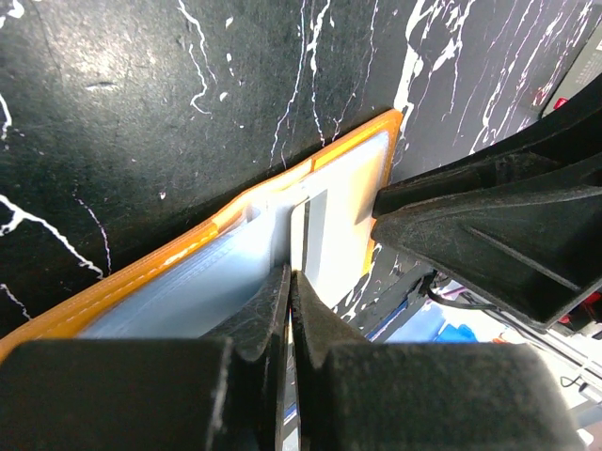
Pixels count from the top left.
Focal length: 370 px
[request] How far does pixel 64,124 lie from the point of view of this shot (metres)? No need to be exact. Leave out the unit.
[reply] 0.07
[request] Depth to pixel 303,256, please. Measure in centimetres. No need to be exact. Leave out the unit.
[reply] 15
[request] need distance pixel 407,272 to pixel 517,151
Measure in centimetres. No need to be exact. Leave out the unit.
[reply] 20
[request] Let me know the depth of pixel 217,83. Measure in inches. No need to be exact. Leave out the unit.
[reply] 4
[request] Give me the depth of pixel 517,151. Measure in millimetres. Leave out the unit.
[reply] 152
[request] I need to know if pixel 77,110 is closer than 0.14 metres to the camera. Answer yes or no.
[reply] Yes
